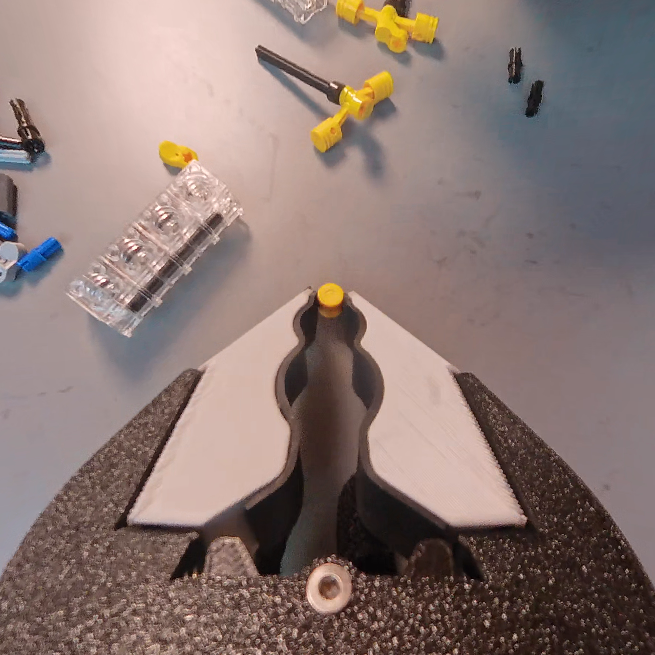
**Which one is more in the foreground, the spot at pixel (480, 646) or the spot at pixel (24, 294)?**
I'd say the spot at pixel (480, 646).

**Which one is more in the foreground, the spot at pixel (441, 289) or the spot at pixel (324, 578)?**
I'd say the spot at pixel (324, 578).

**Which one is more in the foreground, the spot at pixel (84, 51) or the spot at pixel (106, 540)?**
I'd say the spot at pixel (106, 540).

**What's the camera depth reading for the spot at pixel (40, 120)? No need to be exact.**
17 centimeters.

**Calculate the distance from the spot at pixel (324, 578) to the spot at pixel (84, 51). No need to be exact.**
Best guess: 23 centimeters.

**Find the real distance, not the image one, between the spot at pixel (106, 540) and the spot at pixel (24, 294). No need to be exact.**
My estimate is 13 centimeters.

